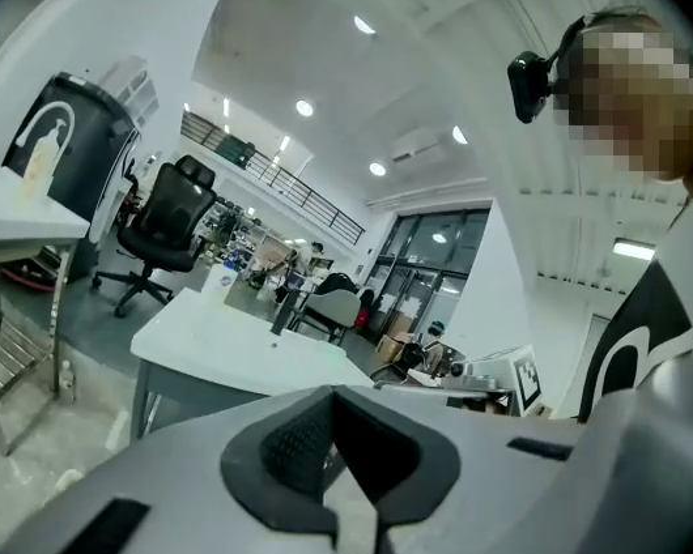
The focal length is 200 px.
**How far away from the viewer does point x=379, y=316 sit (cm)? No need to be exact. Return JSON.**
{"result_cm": 567}

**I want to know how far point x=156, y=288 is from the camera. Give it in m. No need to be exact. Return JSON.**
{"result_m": 1.13}

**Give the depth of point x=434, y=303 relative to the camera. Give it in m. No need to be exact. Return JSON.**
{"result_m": 4.66}

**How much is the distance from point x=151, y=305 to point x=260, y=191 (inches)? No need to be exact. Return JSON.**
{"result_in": 221}

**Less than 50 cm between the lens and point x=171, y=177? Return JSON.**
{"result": false}

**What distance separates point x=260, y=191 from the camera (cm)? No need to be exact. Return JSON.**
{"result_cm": 566}

